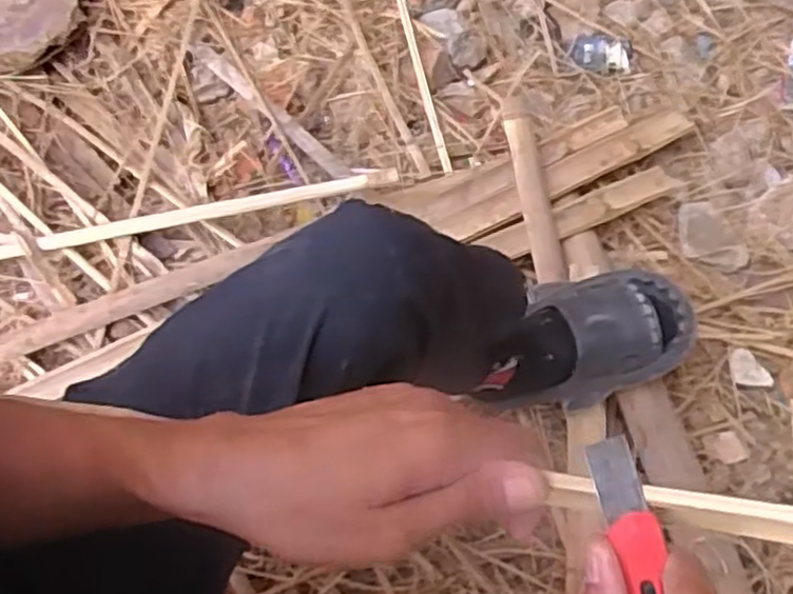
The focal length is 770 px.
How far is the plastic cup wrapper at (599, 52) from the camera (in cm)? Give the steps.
Edge pixels: (567, 53), (631, 53)
True size: about 10.0 cm
Apparent size = 631 - 567 = 64 px
Depth = focal length * true size / apparent size = 770 * 10.0 / 64 = 120.3 cm
